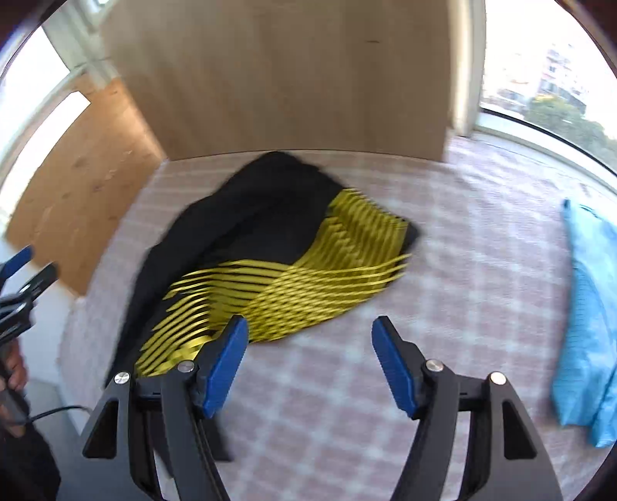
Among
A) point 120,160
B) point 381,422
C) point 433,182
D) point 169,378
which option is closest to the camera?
point 169,378

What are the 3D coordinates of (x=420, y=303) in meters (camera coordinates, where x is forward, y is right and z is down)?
(0.187, 0.096, 0.039)

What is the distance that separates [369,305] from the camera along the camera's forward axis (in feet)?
0.65

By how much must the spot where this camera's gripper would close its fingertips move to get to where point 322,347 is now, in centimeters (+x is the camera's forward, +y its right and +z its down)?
(6.4, 1.0, 4.0)

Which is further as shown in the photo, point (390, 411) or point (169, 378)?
point (390, 411)

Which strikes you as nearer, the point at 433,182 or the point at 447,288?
the point at 447,288

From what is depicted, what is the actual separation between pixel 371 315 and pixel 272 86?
0.30 metres

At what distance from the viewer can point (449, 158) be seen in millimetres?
245

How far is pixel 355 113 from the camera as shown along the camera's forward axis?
25.6cm

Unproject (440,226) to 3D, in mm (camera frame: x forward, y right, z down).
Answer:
(212, 132, -31)

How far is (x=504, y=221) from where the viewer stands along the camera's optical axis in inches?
7.54

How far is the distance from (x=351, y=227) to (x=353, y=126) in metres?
0.15

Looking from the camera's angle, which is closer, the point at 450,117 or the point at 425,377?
the point at 425,377

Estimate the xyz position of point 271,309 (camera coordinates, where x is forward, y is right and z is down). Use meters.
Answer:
(0.211, -0.034, 0.047)

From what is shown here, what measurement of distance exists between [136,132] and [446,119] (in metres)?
0.59

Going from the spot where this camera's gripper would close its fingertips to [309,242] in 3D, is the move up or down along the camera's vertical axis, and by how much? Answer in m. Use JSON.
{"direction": "up", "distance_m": 0.051}

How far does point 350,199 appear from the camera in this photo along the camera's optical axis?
24.6cm

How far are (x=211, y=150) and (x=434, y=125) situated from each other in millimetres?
380

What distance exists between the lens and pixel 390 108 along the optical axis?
0.763 ft

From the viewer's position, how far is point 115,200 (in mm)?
382

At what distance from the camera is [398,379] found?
73mm

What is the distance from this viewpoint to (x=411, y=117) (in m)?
0.23

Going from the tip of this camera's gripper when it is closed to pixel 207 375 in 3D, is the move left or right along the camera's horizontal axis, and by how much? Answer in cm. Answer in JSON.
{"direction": "left", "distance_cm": 3.5}

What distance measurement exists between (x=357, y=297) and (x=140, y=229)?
428mm

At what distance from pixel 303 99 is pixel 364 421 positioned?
35.7 centimetres

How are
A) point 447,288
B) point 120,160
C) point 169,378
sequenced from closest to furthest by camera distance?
point 169,378 < point 447,288 < point 120,160

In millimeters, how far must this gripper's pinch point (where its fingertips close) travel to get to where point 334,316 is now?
77
